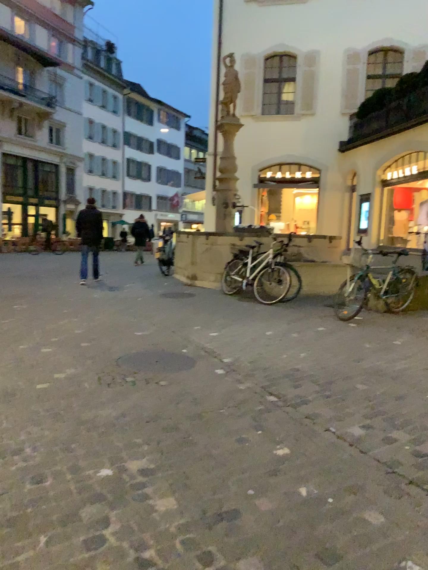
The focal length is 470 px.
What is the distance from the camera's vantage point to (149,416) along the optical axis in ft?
10.4

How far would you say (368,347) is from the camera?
16.3 ft

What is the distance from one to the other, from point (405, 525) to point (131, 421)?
1702 mm

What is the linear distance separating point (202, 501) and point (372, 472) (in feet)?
3.21

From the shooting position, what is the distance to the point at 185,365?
4.38 m

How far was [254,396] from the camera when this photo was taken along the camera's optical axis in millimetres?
3654

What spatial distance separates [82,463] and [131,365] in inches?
70.9

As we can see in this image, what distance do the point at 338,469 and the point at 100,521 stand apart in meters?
1.29

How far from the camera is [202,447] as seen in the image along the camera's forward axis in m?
2.76

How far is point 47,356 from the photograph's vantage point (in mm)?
4383

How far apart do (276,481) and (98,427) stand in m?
1.17

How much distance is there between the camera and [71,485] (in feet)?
7.51

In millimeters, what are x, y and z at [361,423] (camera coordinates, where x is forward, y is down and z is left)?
(3203, 981, -1005)

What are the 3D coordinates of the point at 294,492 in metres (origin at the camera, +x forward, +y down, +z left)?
(2.33, 1.06, -0.40)

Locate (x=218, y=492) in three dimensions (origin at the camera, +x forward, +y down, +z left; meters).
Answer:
(2.29, 1.04, -0.03)

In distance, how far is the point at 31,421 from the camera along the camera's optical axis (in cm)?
299

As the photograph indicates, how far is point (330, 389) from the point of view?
383 cm
